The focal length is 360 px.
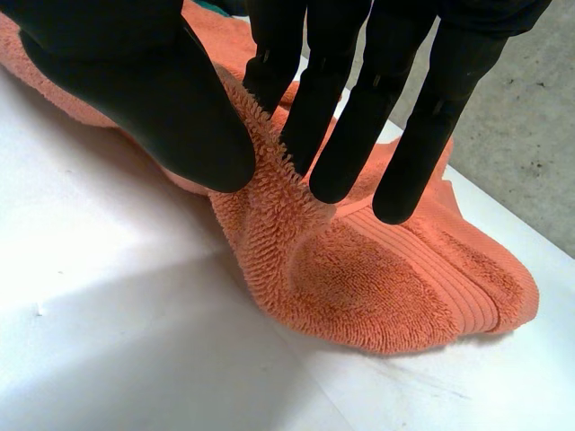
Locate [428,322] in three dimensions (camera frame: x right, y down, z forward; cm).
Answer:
(7.7, 5.9, 18.9)

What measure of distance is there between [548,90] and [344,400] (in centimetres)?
57.1

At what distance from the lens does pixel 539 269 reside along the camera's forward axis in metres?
0.40

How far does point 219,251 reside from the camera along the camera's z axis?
17.6 cm

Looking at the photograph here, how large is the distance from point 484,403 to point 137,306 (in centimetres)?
18.0

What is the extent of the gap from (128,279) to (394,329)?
128 millimetres

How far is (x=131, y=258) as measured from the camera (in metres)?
0.15

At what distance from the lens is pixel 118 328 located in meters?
0.13

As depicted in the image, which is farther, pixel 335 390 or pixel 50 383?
pixel 335 390

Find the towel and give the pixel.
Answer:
[377, 287]

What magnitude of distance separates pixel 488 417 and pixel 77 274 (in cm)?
20.4

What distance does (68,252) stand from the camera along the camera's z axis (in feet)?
0.47

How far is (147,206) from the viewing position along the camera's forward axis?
18.0 centimetres

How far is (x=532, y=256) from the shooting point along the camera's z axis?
42.1 centimetres

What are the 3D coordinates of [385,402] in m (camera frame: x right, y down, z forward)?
(0.045, 0.084, 0.155)

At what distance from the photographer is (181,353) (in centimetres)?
13.2

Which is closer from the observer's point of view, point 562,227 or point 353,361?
point 353,361

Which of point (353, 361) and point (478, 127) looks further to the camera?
point (478, 127)
